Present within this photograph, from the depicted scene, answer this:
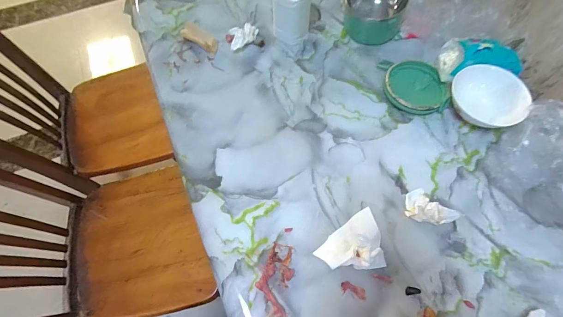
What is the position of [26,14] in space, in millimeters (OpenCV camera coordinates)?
(-1561, -880, 1876)

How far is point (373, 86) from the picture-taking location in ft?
2.38

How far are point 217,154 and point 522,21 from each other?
2.295ft

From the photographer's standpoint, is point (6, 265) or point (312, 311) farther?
point (6, 265)

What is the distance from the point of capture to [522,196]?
597mm

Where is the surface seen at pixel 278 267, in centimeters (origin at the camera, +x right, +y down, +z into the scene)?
(-0.4, 19.2, 54.1)

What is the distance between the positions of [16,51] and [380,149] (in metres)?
1.18

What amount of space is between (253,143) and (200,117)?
133 mm

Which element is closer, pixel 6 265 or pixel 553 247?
pixel 553 247

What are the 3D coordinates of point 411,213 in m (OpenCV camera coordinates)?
(0.245, 0.103, 0.575)

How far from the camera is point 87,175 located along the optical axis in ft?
3.35

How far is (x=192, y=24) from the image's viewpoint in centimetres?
80.8

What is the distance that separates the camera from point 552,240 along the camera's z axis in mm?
563

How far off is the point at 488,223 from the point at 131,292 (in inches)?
34.23

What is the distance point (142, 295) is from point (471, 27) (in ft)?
3.45

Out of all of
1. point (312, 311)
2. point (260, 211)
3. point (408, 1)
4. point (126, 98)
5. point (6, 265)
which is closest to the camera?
point (312, 311)

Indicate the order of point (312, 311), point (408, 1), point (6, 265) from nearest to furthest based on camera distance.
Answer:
point (312, 311)
point (408, 1)
point (6, 265)

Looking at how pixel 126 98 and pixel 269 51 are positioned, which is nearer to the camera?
pixel 269 51

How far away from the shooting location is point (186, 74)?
74.0cm

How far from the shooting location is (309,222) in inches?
22.95

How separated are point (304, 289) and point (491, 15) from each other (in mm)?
685

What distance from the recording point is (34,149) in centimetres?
142.5

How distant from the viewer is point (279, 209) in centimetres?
59.7
